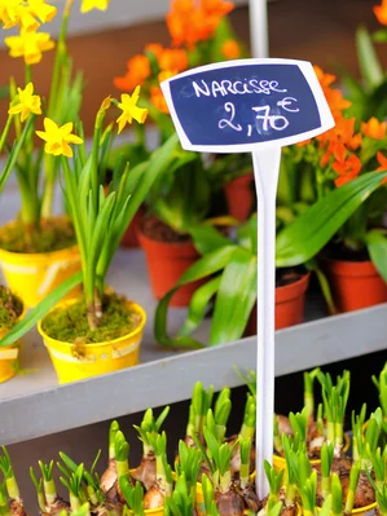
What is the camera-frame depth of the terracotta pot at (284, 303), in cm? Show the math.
Edges: (244, 336), (309, 273)
True span across the view ≈ 15.4 cm
Apparent span = sqrt((309 - 244)^2 + (336 - 273)^2) = 91 px
Focal length ≈ 1180 px
Distance from the camera = focal length * true span / apparent span = 1180 * 15.4 / 91 = 199.7 cm
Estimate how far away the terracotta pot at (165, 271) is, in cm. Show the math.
Edges: (140, 226), (186, 306)
True span across the view ≈ 16.6 cm
Apparent span = sqrt((186 - 140)^2 + (306 - 226)^2) = 92 px
Distance from the camera = focal length * true span / apparent span = 1180 * 16.6 / 92 = 212.9 cm
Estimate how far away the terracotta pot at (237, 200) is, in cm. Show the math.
Edges: (238, 176), (240, 222)
True span across the view ≈ 9.1 cm
Apparent span = sqrt((240 - 238)^2 + (222 - 176)^2) = 46 px
Distance from the camera = focal length * true span / apparent span = 1180 * 9.1 / 46 = 233.4 cm
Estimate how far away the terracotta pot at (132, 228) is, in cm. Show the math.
Edges: (140, 209), (134, 248)
True span across the view ≈ 7.9 cm
Apparent span = sqrt((140 - 134)^2 + (248 - 209)^2) = 39 px
Distance from the camera = focal length * true span / apparent span = 1180 * 7.9 / 39 = 239.0 cm
